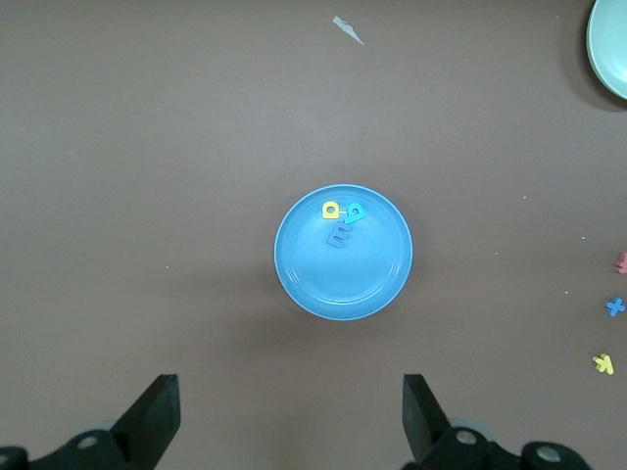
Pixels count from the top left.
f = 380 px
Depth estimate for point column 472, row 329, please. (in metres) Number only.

0.588

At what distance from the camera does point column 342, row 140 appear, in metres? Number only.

0.545

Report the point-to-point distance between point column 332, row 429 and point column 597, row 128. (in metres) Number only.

0.607

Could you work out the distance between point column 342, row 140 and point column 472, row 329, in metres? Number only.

0.352

